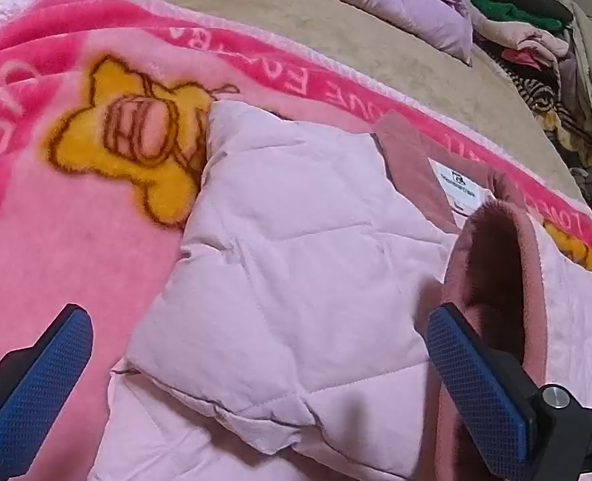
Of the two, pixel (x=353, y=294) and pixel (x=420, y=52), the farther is pixel (x=420, y=52).
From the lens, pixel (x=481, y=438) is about 8.2 cm away.
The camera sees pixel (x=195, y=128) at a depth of 32.2 cm.
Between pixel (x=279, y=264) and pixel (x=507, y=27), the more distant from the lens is pixel (x=507, y=27).
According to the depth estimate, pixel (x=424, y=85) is 74.0 cm from the camera.
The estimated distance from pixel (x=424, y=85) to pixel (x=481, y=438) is 77.3 cm.
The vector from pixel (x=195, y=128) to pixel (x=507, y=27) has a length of 155.7 cm.
